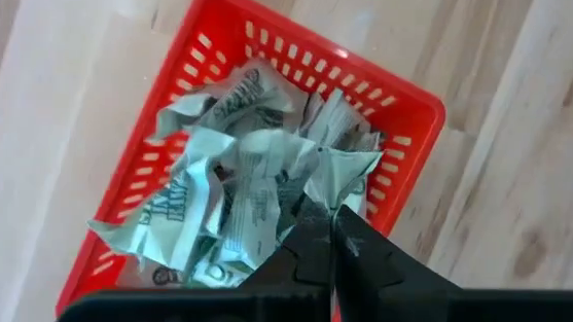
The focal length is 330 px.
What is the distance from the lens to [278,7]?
0.187 meters

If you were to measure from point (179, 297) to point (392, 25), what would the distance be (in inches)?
7.68

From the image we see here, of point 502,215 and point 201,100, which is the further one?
point 502,215

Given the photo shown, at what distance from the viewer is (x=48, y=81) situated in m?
0.186

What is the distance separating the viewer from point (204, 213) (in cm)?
12.7

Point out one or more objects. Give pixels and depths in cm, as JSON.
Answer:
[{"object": "red basket", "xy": [126, 186], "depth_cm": 13.9}, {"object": "crumpled packets", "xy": [240, 197], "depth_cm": 13.3}]

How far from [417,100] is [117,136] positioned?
0.159m

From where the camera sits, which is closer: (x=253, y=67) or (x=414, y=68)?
(x=253, y=67)

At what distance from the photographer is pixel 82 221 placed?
0.635 ft

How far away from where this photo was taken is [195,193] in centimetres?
13.0

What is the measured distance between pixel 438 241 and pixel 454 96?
9.0 cm

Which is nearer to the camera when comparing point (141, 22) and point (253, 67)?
point (253, 67)

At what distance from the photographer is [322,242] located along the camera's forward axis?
0.078 meters

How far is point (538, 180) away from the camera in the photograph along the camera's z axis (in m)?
0.202

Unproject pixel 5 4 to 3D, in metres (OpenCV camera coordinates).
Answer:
(-0.147, -0.082, 0.182)

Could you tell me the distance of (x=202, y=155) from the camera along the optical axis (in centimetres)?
13.2

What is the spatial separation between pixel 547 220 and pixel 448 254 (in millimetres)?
70

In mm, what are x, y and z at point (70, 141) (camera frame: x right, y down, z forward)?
(-120, -11, 189)
